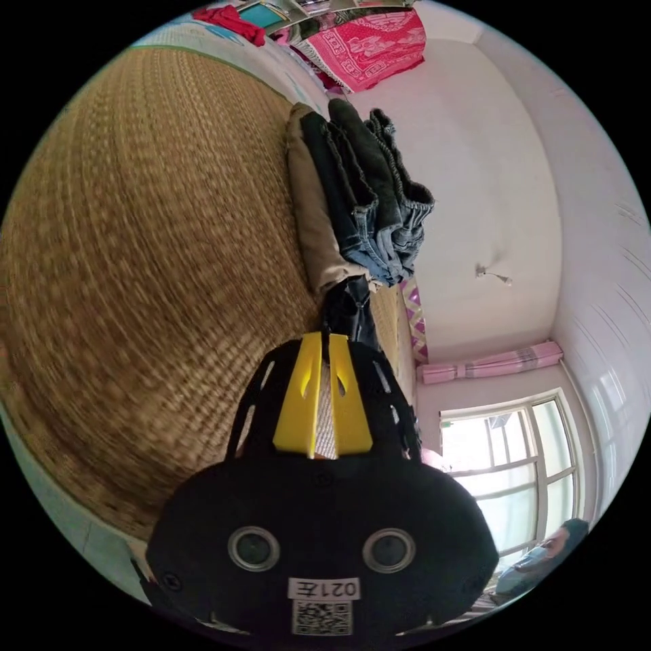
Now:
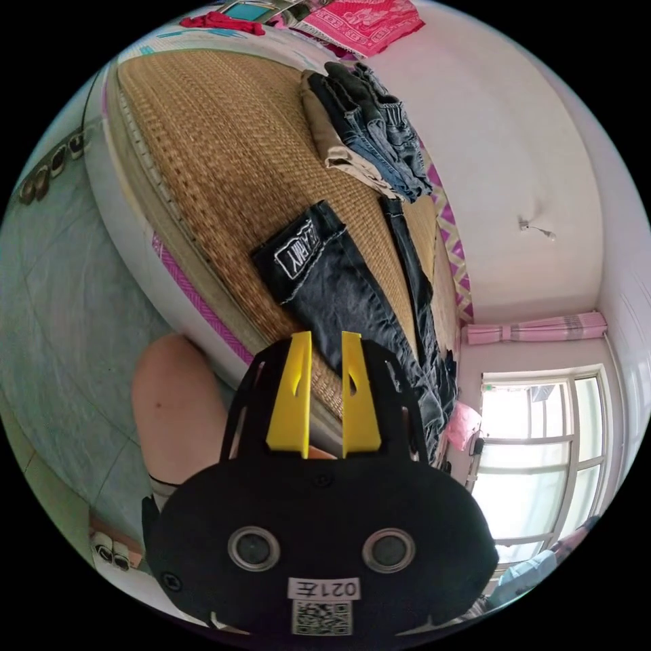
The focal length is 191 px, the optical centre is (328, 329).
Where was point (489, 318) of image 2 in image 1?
[444, 357]
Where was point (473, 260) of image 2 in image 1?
[429, 306]
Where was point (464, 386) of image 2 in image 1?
[422, 425]
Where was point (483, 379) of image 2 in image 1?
[440, 416]
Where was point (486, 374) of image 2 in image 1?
[443, 412]
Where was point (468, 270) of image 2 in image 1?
[423, 315]
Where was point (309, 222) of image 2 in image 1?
hidden
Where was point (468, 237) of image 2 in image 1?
[425, 285]
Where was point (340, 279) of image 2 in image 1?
hidden
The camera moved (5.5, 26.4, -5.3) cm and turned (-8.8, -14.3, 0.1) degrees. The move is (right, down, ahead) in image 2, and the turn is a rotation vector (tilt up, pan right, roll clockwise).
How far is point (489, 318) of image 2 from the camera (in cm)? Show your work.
Match in image 1: (444, 357)
Lens distortion: too large to triangulate
Depth ≈ 265.7 cm
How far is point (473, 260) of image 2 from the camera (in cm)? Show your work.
Match in image 1: (429, 306)
Lens distortion: too large to triangulate
Depth ≈ 225.6 cm
